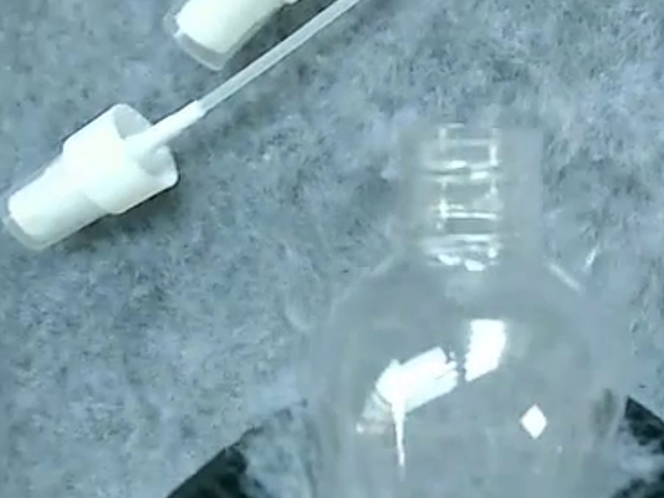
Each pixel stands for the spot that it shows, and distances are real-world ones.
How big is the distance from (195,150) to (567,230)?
0.320 ft

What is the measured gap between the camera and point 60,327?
0.23 metres

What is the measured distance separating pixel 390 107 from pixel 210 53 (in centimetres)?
4.6

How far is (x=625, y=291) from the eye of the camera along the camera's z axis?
0.21 m

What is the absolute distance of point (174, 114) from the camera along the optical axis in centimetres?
20.3

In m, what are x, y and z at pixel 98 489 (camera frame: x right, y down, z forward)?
(-0.069, 0.071, 0.242)

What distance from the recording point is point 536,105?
7.85 inches

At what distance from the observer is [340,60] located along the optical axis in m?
0.20

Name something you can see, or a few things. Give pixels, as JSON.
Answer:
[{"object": "clear bottle", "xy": [462, 376]}]

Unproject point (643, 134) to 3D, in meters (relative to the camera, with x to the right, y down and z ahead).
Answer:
(0.077, -0.028, 0.197)

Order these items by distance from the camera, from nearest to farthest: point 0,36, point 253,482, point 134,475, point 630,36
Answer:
point 253,482 < point 630,36 < point 0,36 < point 134,475

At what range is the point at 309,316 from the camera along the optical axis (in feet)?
0.72

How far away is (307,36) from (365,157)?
0.03 metres

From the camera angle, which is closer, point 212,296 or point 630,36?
point 630,36

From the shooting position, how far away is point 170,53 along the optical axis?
210 millimetres

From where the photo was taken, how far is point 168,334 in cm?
22.8

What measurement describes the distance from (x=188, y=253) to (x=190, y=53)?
0.05m

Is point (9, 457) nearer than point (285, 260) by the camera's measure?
No
